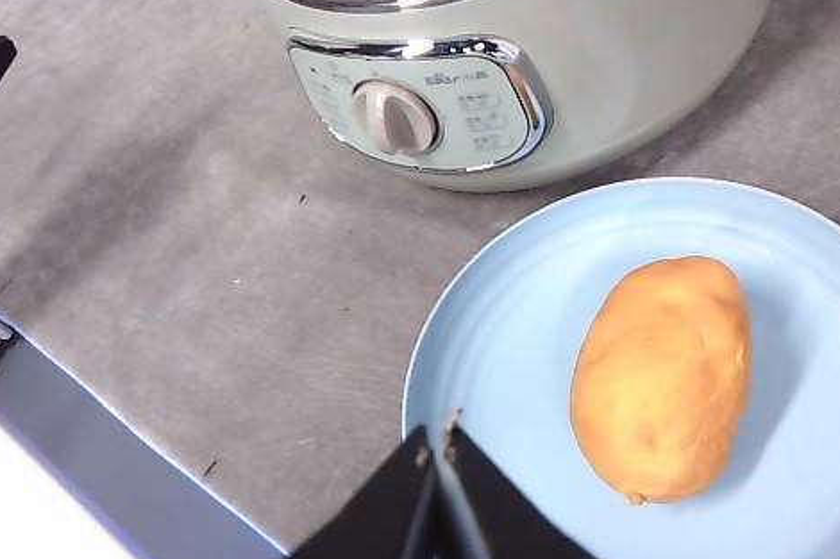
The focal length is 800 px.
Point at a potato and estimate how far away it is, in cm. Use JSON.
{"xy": [660, 390], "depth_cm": 27.6}
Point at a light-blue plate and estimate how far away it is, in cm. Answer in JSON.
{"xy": [814, 511], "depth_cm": 29.0}
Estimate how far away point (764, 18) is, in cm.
41.5
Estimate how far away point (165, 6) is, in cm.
61.8
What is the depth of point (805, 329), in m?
0.323
